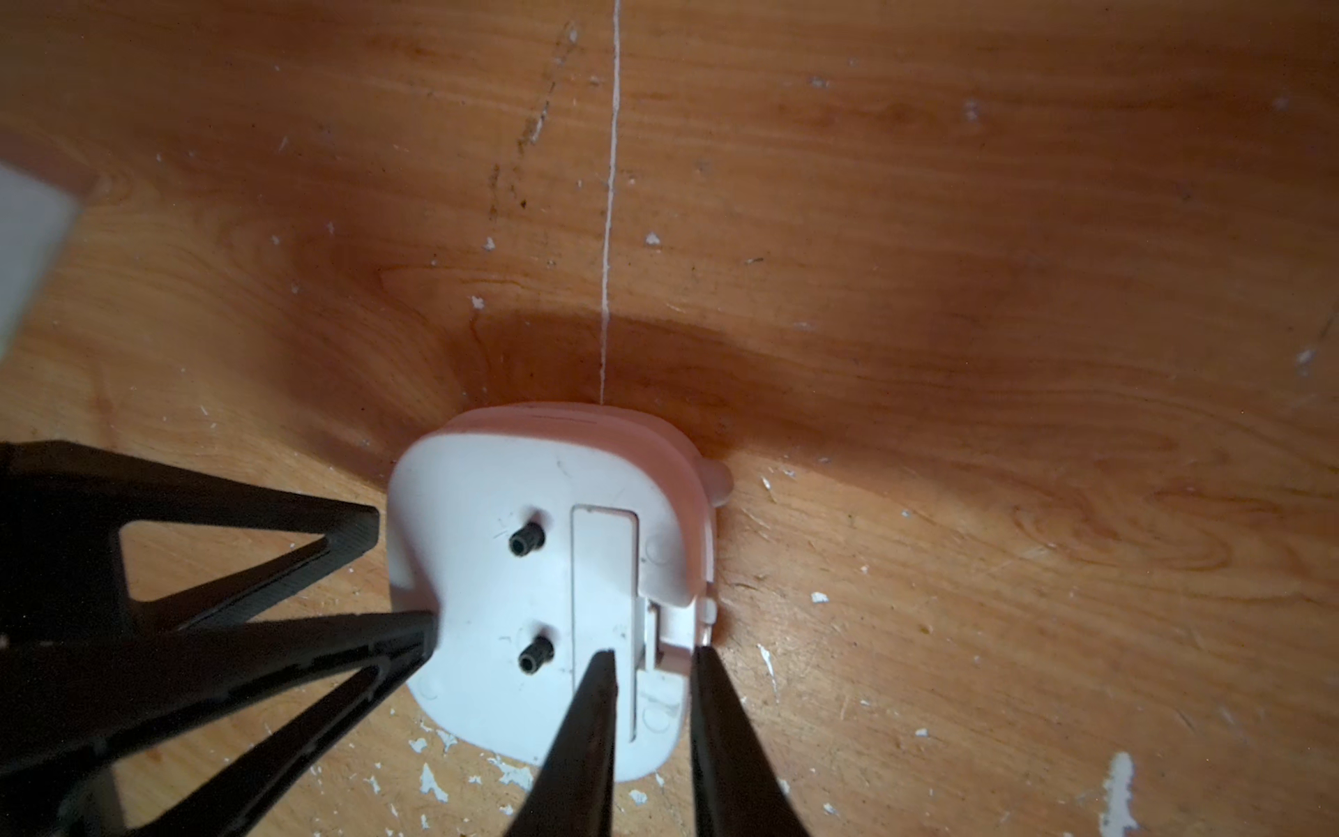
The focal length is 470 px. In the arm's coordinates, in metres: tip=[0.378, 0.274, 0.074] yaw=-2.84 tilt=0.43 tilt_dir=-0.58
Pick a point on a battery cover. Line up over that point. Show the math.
Battery cover: pixel (604, 580)
Spot straight below the gripper: (685, 612)
Gap right in the picture ≈ -0.020 m
Gap up in the picture ≈ 0.007 m
Picture right, in the arm's axes = (cos(yaw), sin(yaw)) = (cos(-2.84), sin(-2.84)) = (-0.955, -0.297)
Picture up, in the arm's axes = (-sin(yaw), cos(yaw)) = (0.297, -0.955)
Move = gap right · picture right + gap up · picture up = -0.020 · (-0.955, -0.297) + 0.007 · (0.297, -0.955) = (0.021, -0.001) m
Target = tip + move = (0.378, 0.274) + (0.021, -0.001) = (0.399, 0.273) m
Distance to move = √(0.021² + (-0.001)²) = 0.021 m
Lined up already (within 0.02 m)? 0.021 ≥ 0.02, so no
